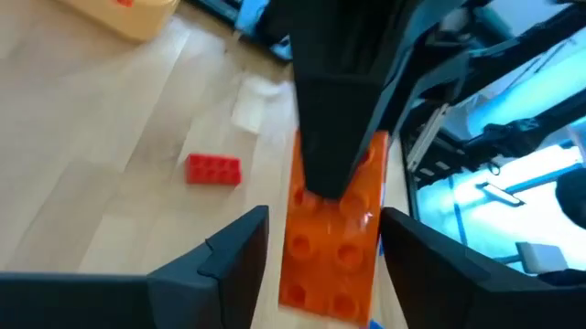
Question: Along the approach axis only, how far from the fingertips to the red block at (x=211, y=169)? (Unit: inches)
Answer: 9.5 in forward.

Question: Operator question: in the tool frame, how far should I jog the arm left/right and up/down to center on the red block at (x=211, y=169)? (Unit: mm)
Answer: Go 114 mm left and 70 mm down.

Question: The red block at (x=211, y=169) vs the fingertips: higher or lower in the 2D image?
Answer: The red block at (x=211, y=169) is higher in the 2D image.

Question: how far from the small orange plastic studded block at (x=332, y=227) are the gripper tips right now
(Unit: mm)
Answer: It's 10 mm.

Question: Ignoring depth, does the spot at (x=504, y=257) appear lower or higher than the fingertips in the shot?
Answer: In the shot, the spot at (x=504, y=257) appears lower than the fingertips.

